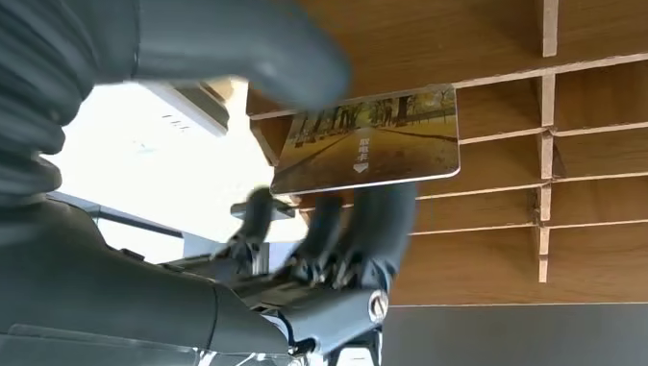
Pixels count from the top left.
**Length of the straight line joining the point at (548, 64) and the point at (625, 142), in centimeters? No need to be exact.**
6 cm

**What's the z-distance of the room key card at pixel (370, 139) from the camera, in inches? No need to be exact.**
5 in

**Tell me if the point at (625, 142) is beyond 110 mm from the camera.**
yes

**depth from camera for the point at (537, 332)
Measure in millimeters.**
297 mm

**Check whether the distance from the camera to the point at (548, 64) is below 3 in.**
no

